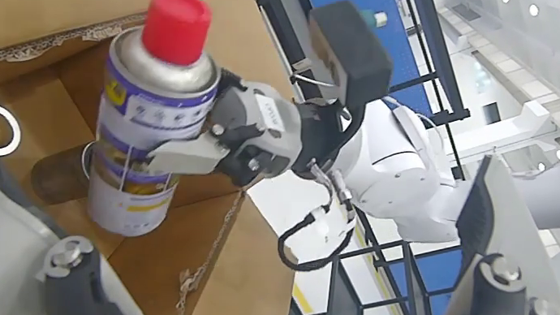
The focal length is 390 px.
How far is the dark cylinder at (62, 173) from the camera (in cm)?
39.0
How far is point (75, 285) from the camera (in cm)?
7.2
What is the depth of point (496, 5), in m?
6.214
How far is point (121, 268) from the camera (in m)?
0.401
